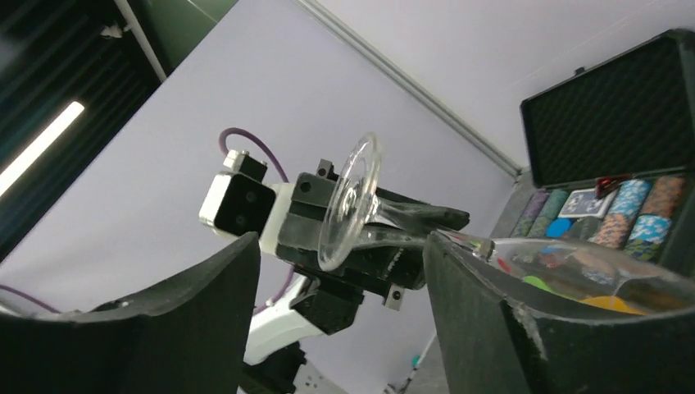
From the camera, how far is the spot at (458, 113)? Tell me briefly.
Somewhere near 1.029 m.
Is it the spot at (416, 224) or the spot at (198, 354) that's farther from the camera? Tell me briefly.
My answer is the spot at (416, 224).
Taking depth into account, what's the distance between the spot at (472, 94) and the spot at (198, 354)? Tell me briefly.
My estimate is 0.974 m.
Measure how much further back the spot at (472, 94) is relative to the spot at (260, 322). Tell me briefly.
That's about 0.485 m.
